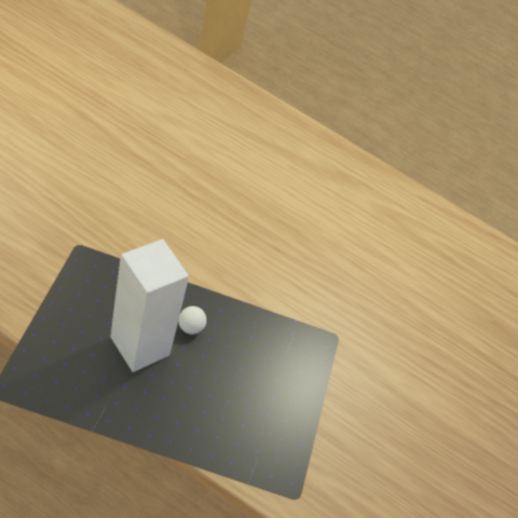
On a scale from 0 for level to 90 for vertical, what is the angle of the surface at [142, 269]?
0 degrees.
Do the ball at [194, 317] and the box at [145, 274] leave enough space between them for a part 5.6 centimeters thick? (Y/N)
N.
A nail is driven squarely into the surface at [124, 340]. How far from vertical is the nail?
90 degrees.
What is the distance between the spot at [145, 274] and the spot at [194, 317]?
18.2 centimeters.
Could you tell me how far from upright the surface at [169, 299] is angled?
0 degrees.
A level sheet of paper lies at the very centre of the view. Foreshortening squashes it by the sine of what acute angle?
50 degrees.
